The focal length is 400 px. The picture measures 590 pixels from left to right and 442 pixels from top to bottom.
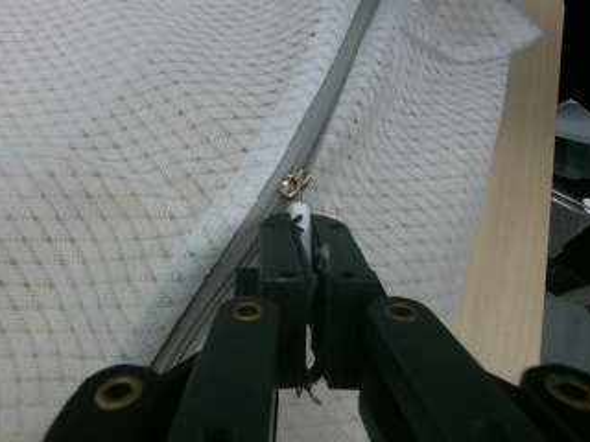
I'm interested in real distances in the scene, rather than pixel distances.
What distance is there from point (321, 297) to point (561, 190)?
4.691 feet

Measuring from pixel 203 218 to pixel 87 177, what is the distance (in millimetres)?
52

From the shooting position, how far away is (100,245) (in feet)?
0.44

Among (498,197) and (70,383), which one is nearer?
(70,383)

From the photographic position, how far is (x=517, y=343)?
0.538 feet

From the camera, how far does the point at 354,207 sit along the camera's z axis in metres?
0.17

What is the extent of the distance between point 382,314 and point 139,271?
0.08 meters

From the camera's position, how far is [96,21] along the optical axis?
7.33 inches

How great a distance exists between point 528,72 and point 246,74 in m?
0.20

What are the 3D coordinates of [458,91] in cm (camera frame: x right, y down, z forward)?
(8.2, -6.6, 20.8)

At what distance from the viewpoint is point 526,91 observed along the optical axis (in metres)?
0.26

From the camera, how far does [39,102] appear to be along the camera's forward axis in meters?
0.16

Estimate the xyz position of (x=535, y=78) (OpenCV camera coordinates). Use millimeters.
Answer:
(153, -91, 265)

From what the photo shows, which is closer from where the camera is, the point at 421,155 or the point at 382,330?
the point at 382,330

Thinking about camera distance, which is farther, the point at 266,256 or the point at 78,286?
the point at 78,286

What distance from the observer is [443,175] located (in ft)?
0.60

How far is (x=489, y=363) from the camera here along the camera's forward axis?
0.16 m

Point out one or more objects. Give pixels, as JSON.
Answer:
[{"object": "white mesh laundry bag", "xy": [61, 166]}]
